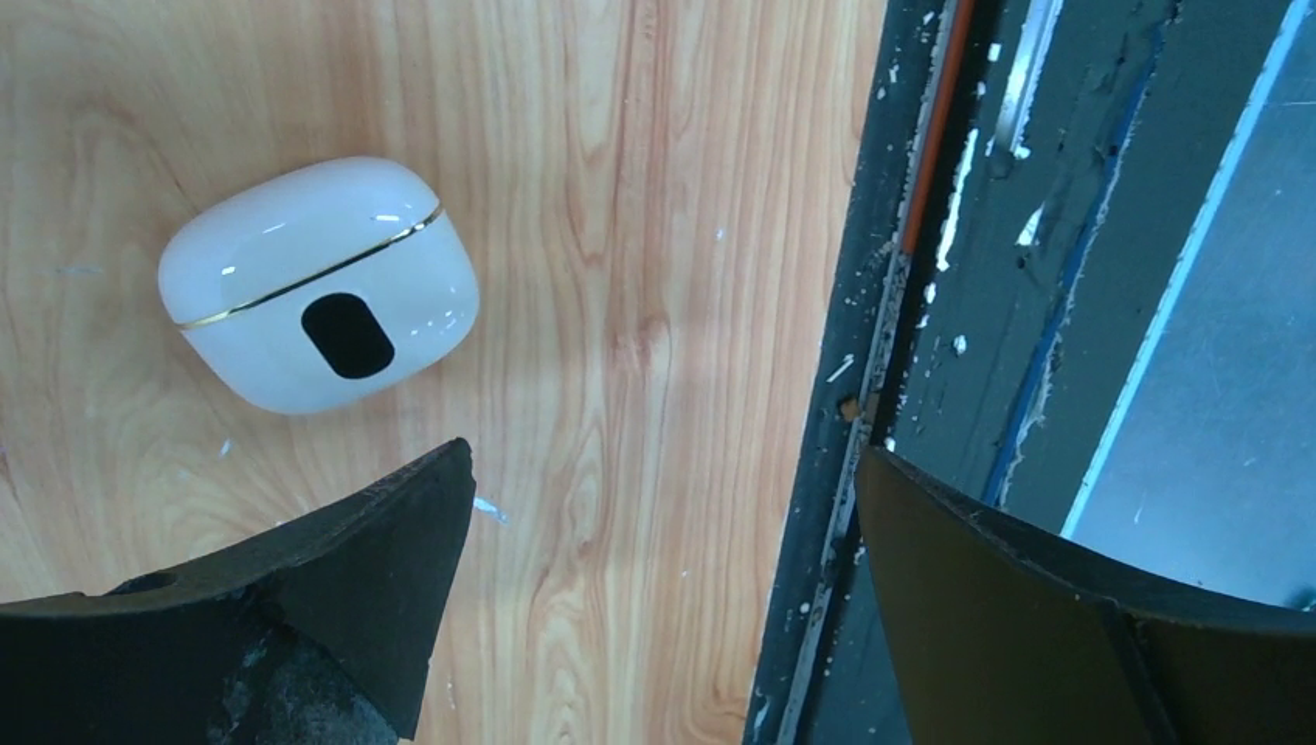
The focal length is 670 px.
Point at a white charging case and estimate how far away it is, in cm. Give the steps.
Position in the image: (322, 294)
Opposite edges: (196, 348), (449, 222)
Span in pixels = sqrt((449 - 196)^2 + (348 - 222)^2) = 283 px
Real span: about 5.2 cm
Depth = focal length * real span / span in pixels = 670 * 5.2 / 283 = 12.3 cm
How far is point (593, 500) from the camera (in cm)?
20.1
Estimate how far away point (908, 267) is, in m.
0.217
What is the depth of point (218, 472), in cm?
15.5
